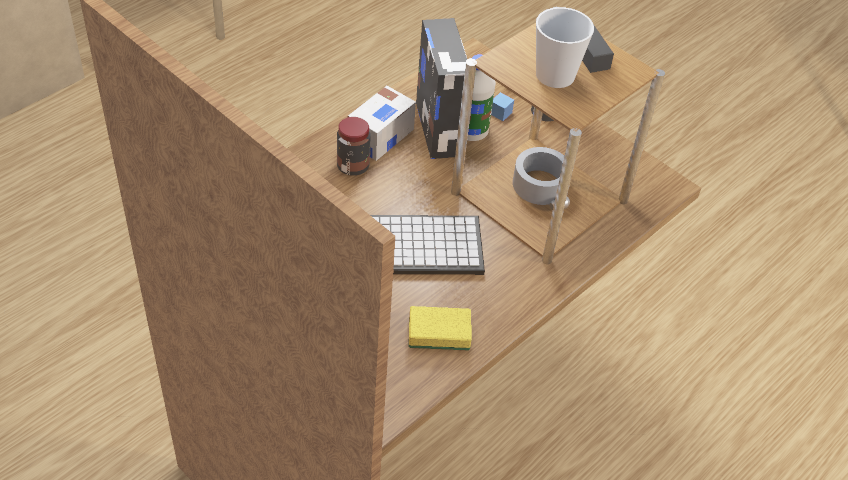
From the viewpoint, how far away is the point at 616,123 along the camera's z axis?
3.36m

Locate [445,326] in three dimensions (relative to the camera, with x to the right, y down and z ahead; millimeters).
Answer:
(35, 140, 1767)

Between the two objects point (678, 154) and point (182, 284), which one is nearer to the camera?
point (182, 284)

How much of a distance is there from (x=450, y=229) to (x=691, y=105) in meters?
1.75

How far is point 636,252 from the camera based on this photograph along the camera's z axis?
300.5 centimetres

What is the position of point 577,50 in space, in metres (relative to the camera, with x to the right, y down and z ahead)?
(0.238, -0.294, 1.688)

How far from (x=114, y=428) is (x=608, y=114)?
175.4 centimetres

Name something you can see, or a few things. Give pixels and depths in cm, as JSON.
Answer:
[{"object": "sponge", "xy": [440, 328], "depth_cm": 176.3}]

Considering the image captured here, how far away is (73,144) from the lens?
3149mm

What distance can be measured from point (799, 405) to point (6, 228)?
83.06 inches

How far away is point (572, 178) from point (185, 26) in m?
1.92

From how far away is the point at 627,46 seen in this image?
3615 mm

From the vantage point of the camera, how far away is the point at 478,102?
2033 millimetres

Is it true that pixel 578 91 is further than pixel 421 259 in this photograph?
No

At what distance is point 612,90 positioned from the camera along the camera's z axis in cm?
175.8

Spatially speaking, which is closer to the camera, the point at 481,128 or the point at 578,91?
the point at 578,91

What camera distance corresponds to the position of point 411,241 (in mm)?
1901

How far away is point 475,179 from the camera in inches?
79.91
